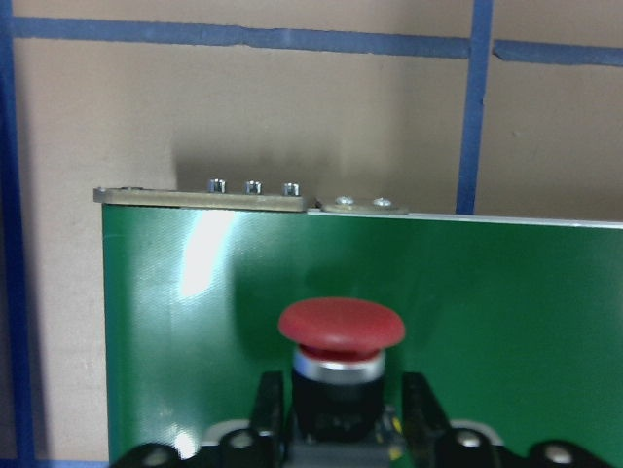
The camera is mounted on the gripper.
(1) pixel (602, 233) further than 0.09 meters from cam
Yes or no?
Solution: Yes.
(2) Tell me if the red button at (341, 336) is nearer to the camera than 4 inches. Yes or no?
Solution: No.
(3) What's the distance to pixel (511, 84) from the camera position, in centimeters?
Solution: 23.5 centimeters.
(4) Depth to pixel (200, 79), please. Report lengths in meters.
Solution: 0.230 meters.
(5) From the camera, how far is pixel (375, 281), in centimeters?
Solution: 17.5 centimeters.
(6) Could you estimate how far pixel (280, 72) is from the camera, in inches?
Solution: 9.1 inches.
